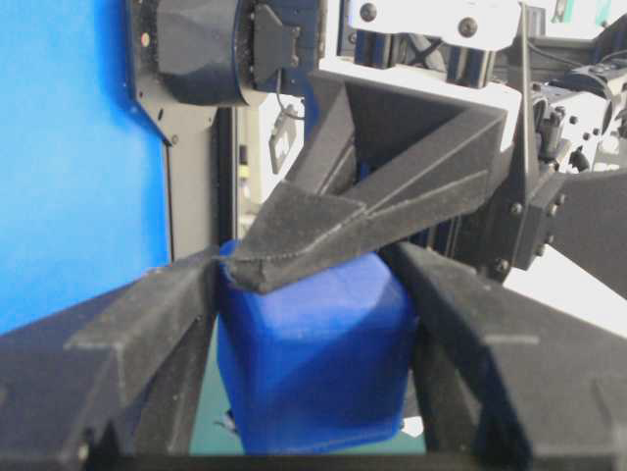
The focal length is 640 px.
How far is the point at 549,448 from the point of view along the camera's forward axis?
7.6 centimetres

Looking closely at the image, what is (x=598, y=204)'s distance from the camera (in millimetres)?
218

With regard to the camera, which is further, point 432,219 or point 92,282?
point 92,282

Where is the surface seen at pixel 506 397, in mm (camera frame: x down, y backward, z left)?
(20, -83, -26)

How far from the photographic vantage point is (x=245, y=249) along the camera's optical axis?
0.141 m

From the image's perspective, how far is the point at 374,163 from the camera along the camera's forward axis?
187mm

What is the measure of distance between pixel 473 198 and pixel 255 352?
3.07 inches

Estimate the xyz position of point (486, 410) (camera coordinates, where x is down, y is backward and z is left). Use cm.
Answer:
(2.5, -9.4, -2.6)

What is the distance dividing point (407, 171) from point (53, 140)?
0.388m

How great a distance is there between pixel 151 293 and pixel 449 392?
5.9cm

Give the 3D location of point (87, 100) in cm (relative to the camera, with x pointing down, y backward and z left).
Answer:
(-11.3, -50.3, 17.5)

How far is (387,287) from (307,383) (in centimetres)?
2.6

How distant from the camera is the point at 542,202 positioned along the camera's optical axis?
0.208m

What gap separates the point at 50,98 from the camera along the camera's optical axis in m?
0.462

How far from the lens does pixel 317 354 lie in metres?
0.129

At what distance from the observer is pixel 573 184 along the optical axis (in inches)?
8.67

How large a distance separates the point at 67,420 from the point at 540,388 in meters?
0.059

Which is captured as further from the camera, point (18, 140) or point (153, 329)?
point (18, 140)

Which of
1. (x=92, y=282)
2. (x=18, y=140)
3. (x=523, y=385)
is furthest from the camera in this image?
(x=92, y=282)

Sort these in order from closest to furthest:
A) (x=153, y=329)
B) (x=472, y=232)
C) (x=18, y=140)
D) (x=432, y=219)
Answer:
(x=153, y=329)
(x=432, y=219)
(x=472, y=232)
(x=18, y=140)

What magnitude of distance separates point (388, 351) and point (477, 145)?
0.061m

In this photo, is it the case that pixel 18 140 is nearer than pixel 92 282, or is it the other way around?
pixel 18 140

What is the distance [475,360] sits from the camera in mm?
95
